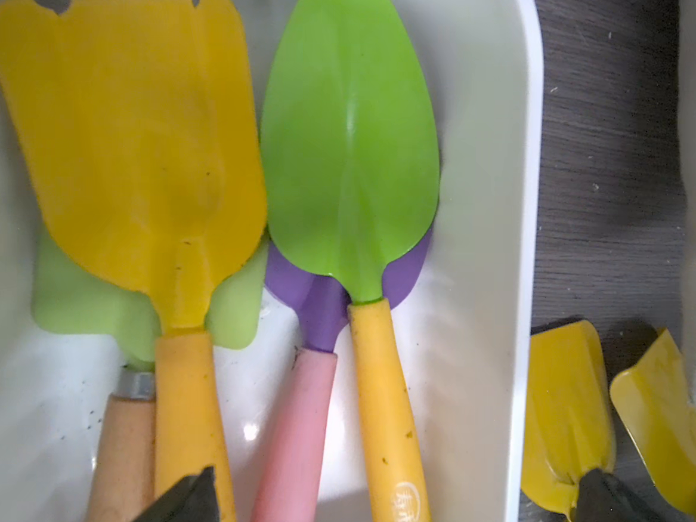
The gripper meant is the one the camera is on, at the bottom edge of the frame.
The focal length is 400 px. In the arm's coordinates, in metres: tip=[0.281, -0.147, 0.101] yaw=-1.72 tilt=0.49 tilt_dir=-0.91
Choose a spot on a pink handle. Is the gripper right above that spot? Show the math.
Pink handle: pixel (297, 455)
Where the gripper would land: (331, 395)
Gap right in the picture ≈ -0.013 m
Gap up in the picture ≈ -0.018 m
Picture right, in the arm's axes = (cos(yaw), sin(yaw)) = (cos(-1.72), sin(-1.72)) = (-0.149, -0.989)
Picture up, in the arm's axes = (-sin(yaw), cos(yaw)) = (0.989, -0.149)
Move = gap right × picture right + gap up × picture up = -0.013 × (-0.149, -0.989) + (-0.018) × (0.989, -0.149) = (-0.016, 0.016) m
New position = tip + move = (0.281, -0.147) + (-0.016, 0.016) = (0.265, -0.131) m
Distance to move = √((-0.016)² + 0.016²) = 0.023 m
Lined up (within 0.02 m)? 0.023 ≥ 0.02, so no
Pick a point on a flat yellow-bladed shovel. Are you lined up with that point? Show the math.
Flat yellow-bladed shovel: pixel (134, 146)
Where the gripper would land: (331, 395)
Gap right in the picture ≈ -0.060 m
Gap up in the picture ≈ 0.084 m
Picture right, in the arm's axes = (cos(yaw), sin(yaw)) = (cos(-1.72), sin(-1.72)) = (-0.149, -0.989)
Picture up, in the arm's axes = (-sin(yaw), cos(yaw)) = (0.989, -0.149)
Move = gap right × picture right + gap up × picture up = -0.060 × (-0.149, -0.989) + 0.084 × (0.989, -0.149) = (0.092, 0.047) m
New position = tip + move = (0.281, -0.147) + (0.092, 0.047) = (0.373, -0.100) m
Distance to move = √(0.092² + 0.047²) = 0.103 m
Lined up (within 0.02 m)? 0.103 ≥ 0.02, so no
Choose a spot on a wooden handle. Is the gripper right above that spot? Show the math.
Wooden handle: pixel (116, 455)
Where the gripper would land: (331, 395)
Gap right in the picture ≈ -0.071 m
Gap up in the picture ≈ -0.009 m
Picture right, in the arm's axes = (cos(yaw), sin(yaw)) = (cos(-1.72), sin(-1.72)) = (-0.149, -0.989)
Picture up, in the arm's axes = (-sin(yaw), cos(yaw)) = (0.989, -0.149)
Move = gap right × picture right + gap up × picture up = -0.071 × (-0.149, -0.989) + (-0.009) × (0.989, -0.149) = (0.002, 0.072) m
New position = tip + move = (0.281, -0.147) + (0.002, 0.072) = (0.283, -0.075) m
Distance to move = √(0.002² + 0.072²) = 0.072 m
Lined up (within 0.02 m)? 0.072 ≥ 0.02, so no
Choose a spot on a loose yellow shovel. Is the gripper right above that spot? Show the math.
Loose yellow shovel: pixel (566, 411)
Where the gripper would land: (331, 395)
Gap right in the picture ≈ 0.123 m
Gap up in the picture ≈ -0.028 m
Picture right, in the arm's axes = (cos(yaw), sin(yaw)) = (cos(-1.72), sin(-1.72)) = (-0.149, -0.989)
Picture up, in the arm's axes = (-sin(yaw), cos(yaw)) = (0.989, -0.149)
Move = gap right × picture right + gap up × picture up = 0.123 × (-0.149, -0.989) + (-0.028) × (0.989, -0.149) = (-0.046, -0.117) m
New position = tip + move = (0.281, -0.147) + (-0.046, -0.117) = (0.235, -0.264) m
Distance to move = √((-0.046)² + (-0.117)²) = 0.126 m
Lined up (within 0.02 m)? 0.126 ≥ 0.02, so no
